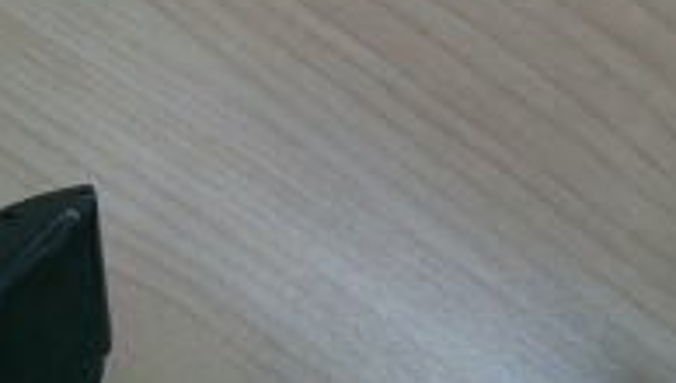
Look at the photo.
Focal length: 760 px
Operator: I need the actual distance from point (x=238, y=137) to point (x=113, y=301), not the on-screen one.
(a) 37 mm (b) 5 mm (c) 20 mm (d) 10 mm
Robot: (a) 37 mm
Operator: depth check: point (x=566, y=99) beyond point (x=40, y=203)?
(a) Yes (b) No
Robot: (a) Yes
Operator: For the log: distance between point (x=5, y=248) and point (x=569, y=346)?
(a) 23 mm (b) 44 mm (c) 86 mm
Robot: (c) 86 mm
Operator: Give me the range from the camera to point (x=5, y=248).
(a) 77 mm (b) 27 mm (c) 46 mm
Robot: (a) 77 mm
